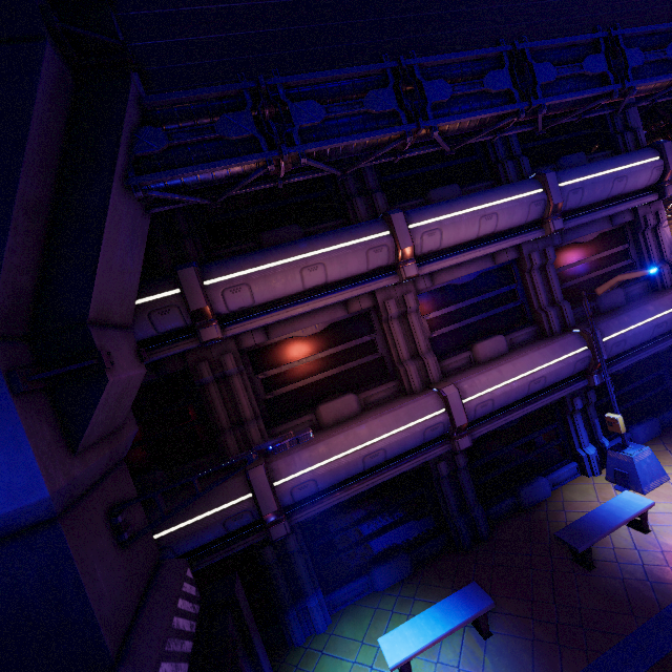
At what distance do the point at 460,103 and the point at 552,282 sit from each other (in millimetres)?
6692

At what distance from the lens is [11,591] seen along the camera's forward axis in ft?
12.6

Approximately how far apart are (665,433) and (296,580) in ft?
42.7

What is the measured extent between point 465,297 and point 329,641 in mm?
9715

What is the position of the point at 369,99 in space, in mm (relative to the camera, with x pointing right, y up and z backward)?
(560, 4011, -5691)

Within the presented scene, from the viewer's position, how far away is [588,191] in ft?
32.6

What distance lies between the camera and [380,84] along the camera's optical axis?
595 cm

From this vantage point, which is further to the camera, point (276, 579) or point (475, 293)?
point (475, 293)

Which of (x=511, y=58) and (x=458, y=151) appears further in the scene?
(x=458, y=151)

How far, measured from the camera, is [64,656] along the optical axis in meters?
3.94

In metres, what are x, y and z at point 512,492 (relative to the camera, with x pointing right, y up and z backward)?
(5.47, -4.85, -10.38)

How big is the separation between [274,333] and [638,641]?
9.43 meters

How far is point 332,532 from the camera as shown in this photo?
9039 millimetres

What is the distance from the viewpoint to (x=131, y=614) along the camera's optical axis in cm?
471

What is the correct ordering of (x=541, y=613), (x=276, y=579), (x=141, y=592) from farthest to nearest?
(x=276, y=579), (x=541, y=613), (x=141, y=592)

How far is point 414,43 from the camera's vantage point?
25.1 ft

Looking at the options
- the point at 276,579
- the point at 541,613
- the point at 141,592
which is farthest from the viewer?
the point at 276,579

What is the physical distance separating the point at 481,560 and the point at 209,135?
11358mm

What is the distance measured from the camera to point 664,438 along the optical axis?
37.2 feet

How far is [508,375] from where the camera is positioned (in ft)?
29.9

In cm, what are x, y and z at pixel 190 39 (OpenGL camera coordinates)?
(-251, 512, -580)

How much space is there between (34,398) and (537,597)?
1015 centimetres

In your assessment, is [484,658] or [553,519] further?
[553,519]
